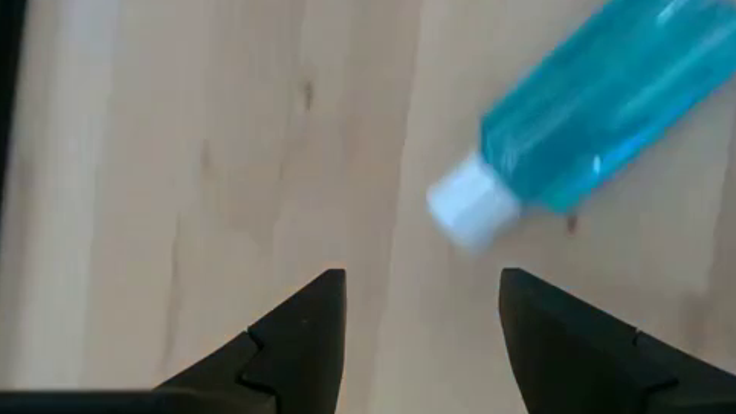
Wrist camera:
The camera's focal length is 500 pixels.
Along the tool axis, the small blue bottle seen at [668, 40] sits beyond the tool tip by 3.3 centimeters.
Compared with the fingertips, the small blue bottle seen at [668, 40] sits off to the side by 6.3 centimeters to the right.
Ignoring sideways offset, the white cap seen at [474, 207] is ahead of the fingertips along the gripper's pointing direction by 3.5 centimeters.
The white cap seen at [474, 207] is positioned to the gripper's right.
